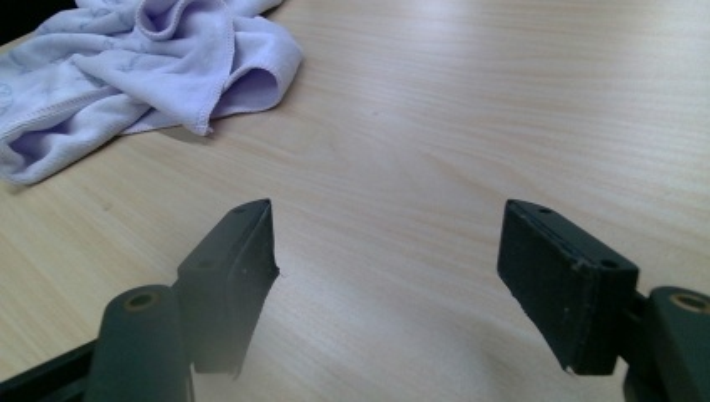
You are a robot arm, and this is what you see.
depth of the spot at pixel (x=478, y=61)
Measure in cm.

23.7 centimetres

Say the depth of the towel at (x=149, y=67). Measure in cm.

26.6 centimetres

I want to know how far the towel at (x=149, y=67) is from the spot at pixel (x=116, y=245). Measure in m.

0.147 metres

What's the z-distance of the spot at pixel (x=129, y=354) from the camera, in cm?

5.4 centimetres

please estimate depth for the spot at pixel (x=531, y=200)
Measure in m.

0.159 metres

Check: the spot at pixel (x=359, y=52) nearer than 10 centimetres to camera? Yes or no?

no

